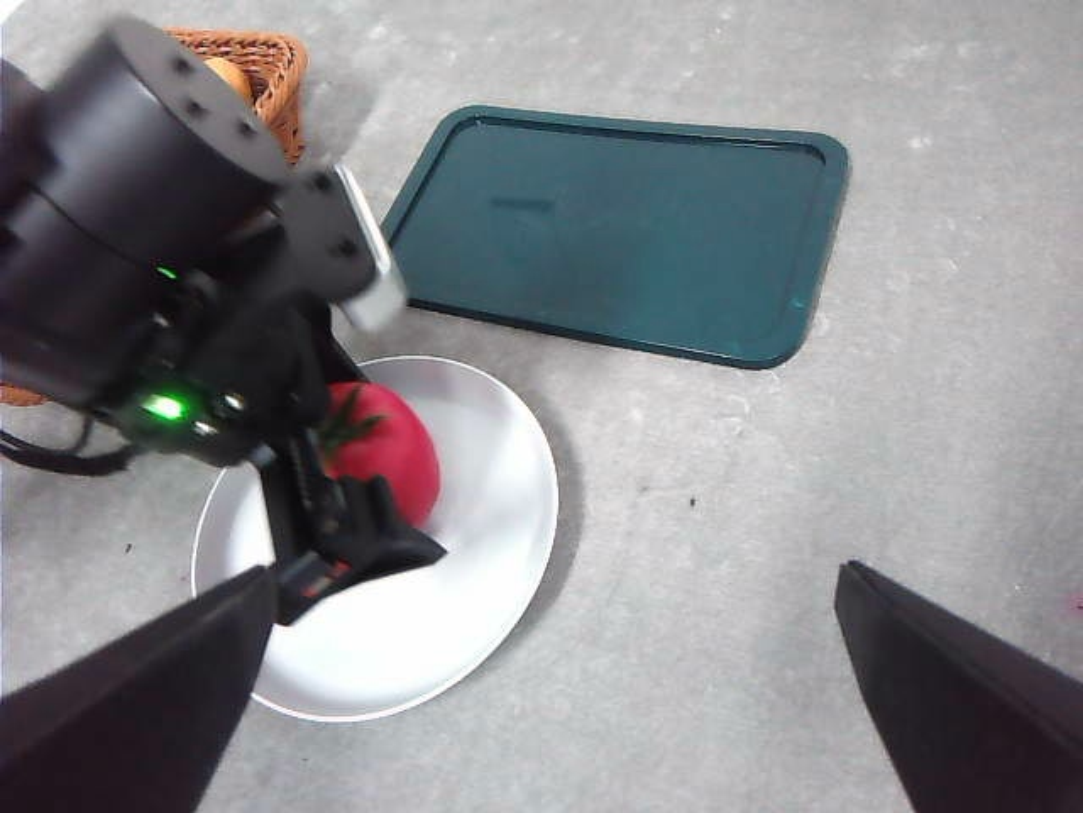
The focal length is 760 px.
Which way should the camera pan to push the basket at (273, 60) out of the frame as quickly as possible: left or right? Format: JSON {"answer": "right"}
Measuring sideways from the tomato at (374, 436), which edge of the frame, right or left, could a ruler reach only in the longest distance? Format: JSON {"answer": "right"}
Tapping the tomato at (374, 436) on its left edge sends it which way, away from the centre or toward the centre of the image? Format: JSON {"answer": "toward the centre"}
